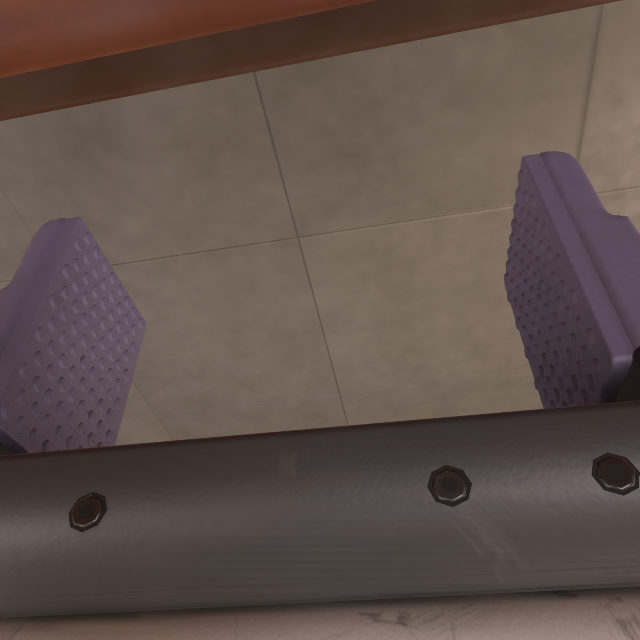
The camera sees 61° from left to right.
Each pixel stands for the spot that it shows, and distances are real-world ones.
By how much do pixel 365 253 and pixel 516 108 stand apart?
0.439 metres

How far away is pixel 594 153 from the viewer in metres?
1.104

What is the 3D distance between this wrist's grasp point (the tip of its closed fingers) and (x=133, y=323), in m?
0.049

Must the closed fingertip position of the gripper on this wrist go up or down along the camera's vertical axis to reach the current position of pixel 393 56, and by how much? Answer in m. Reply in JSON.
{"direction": "up", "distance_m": 0.453}

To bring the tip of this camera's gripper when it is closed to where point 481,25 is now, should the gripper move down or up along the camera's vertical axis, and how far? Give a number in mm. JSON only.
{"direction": "up", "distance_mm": 124}

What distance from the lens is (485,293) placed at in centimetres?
137.5

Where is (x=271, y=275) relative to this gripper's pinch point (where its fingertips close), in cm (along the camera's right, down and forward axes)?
(-11.5, -9.2, 120.8)

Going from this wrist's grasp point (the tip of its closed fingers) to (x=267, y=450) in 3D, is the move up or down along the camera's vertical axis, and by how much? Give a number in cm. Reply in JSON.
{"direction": "down", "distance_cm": 3.2}

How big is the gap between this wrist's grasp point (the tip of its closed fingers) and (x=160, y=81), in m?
0.198

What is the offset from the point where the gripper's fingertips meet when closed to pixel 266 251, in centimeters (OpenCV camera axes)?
(-12.2, -14.5, 115.6)

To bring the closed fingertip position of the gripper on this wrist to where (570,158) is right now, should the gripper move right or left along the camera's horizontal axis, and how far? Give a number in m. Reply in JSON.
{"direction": "right", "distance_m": 0.052}

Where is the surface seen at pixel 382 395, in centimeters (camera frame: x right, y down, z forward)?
(19.1, 23.1, 167.4)

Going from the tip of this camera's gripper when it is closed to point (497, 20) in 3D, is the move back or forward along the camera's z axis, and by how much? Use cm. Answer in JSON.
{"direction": "forward", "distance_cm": 12.8}

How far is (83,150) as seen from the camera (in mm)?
1108

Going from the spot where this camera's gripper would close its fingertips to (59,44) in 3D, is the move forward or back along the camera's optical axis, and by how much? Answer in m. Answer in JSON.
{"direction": "forward", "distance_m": 0.033}

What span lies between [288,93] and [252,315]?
23.40 inches

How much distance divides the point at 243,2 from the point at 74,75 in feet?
0.534

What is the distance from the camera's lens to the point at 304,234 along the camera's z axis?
1251mm

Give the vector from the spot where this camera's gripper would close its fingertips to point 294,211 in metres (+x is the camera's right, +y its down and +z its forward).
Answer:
(-0.053, -0.223, 1.077)

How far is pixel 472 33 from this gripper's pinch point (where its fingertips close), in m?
0.984
